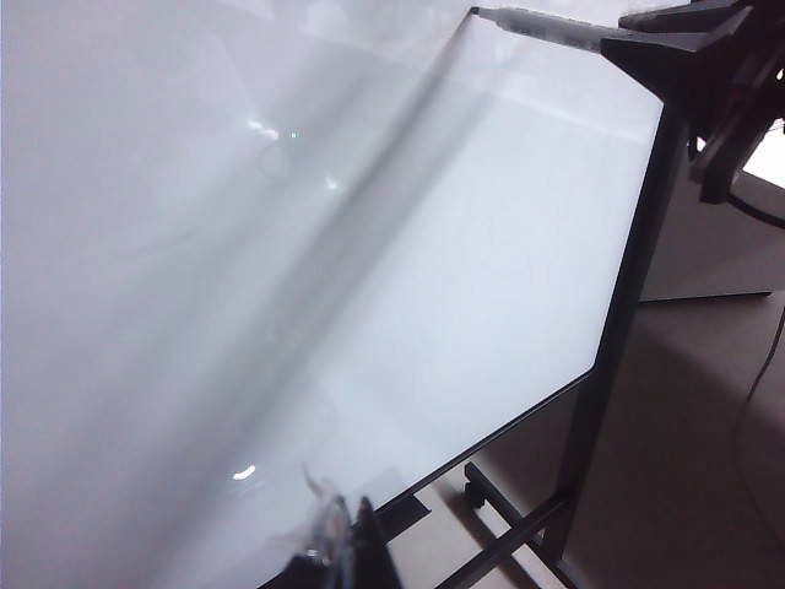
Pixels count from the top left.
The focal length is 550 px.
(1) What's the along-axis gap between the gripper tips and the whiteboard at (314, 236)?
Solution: 28.3 centimeters
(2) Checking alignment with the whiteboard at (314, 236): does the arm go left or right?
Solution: left
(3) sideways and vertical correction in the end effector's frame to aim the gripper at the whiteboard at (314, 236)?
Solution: left by 5.3 centimeters, down by 6.7 centimeters
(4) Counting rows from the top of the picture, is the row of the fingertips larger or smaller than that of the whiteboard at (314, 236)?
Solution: larger
